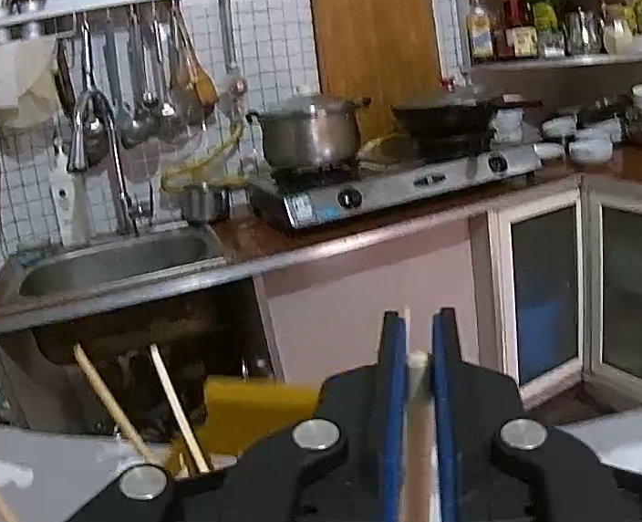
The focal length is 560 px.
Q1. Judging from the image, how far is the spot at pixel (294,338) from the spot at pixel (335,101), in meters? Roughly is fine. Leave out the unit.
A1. 0.56

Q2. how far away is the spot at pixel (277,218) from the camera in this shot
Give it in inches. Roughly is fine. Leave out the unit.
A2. 50

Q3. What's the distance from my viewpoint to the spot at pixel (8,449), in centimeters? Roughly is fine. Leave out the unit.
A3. 54

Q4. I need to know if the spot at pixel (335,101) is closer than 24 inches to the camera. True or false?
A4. false

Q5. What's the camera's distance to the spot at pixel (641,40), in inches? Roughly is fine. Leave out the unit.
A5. 59

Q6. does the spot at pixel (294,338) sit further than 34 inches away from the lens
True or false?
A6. true

